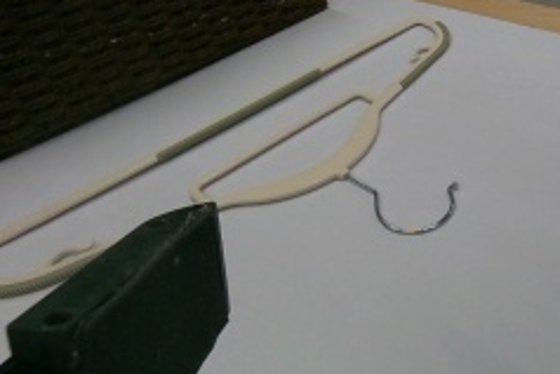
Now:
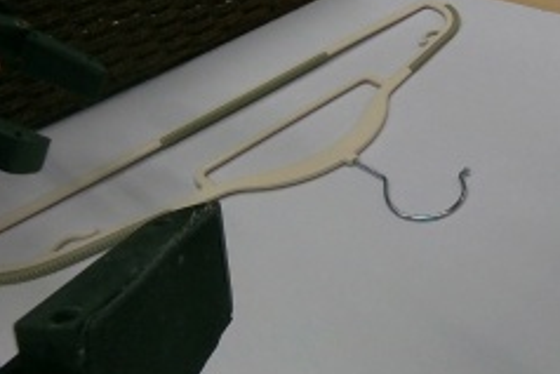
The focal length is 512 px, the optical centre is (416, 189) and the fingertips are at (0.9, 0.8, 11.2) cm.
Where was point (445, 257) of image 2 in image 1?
[435, 269]
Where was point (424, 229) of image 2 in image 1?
[415, 241]
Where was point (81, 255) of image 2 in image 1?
[78, 268]
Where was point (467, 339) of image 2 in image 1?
[457, 348]
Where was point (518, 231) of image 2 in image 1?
[506, 244]
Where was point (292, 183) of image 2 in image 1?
[286, 197]
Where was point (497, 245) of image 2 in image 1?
[486, 257]
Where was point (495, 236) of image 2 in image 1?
[483, 248]
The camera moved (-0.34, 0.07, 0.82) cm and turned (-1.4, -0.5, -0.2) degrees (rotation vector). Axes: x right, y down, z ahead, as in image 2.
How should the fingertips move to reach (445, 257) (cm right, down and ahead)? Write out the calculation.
In image 1: (435, 269)
Lens distortion: small
With the camera's turn undone = (435, 269) rotated by (1.4, 0.5, 0.2) degrees = (439, 256)
Disparity in x = 439 - 445 = -6 px, too small to triangulate
Depth ≈ 26.1 cm
Right of the camera = (x - centre x) * depth / focal length = (445 - 416) * 26.1 / 512 = 1.5 cm
Down from the camera = (y - centre y) * depth / focal length = (257 - 189) * 26.1 / 512 = 3.5 cm
From the fingertips = (right, down, depth) - fingertips = (1.5, 3.5, 26.1) - (0.9, 0.8, 11.2) = (0.6, 2.7, 14.9) cm
Between the fingers? no
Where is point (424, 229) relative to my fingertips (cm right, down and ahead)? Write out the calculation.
In image 1: (415, 241)
Lens distortion: small
With the camera's turn undone = (415, 241) rotated by (1.4, 0.5, 0.2) degrees = (419, 228)
Disparity in x = 419 - 424 = -5 px, too small to triangulate
Depth ≈ 27.6 cm
Right of the camera = (x - centre x) * depth / focal length = (424 - 416) * 27.6 / 512 = 0.4 cm
Down from the camera = (y - centre y) * depth / focal length = (229 - 189) * 27.6 / 512 = 2.2 cm
From the fingertips = (right, down, depth) - fingertips = (0.4, 2.2, 27.6) - (0.9, 0.8, 11.2) = (-0.5, 1.4, 16.4) cm
Between the fingers? no
